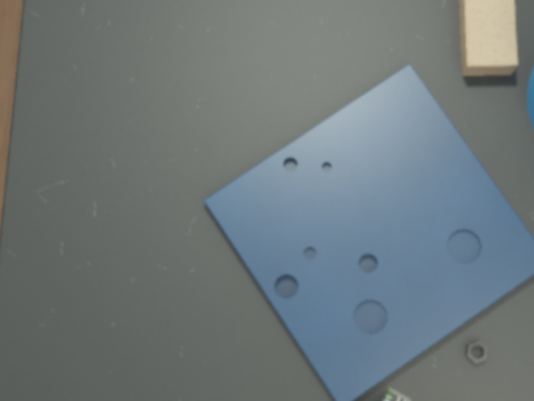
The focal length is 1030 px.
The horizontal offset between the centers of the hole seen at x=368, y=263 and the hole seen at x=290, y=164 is 0.083m.
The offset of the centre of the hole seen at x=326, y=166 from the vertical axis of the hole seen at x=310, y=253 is 0.058m.
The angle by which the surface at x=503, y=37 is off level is 0 degrees.
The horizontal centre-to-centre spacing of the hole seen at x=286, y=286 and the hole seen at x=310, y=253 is 0.026m.
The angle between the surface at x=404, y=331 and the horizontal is 0 degrees.
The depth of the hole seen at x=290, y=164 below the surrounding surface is 0.007m.
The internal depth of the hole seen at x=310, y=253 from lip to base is 0.004m.
